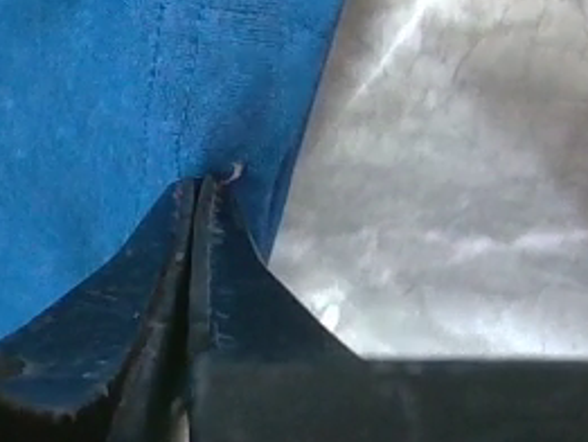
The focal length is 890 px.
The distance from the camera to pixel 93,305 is 3.7 in.
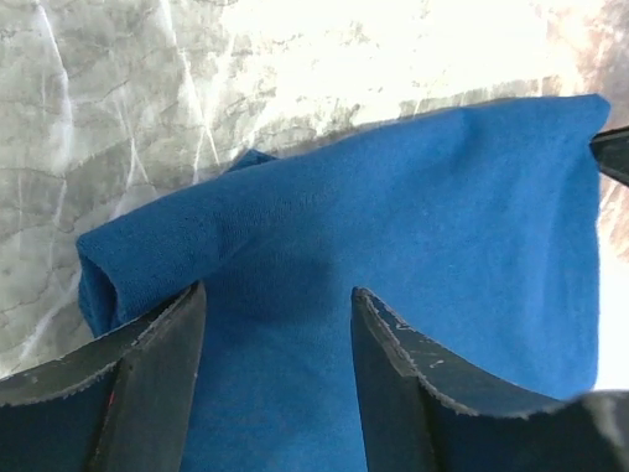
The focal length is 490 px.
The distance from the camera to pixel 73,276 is 5.4 in.
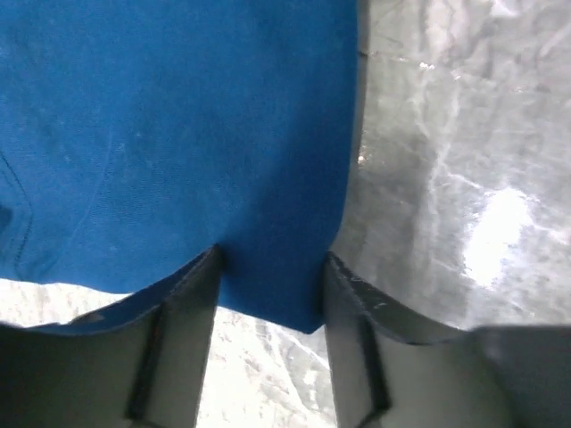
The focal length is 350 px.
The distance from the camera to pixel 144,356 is 2.8 in.
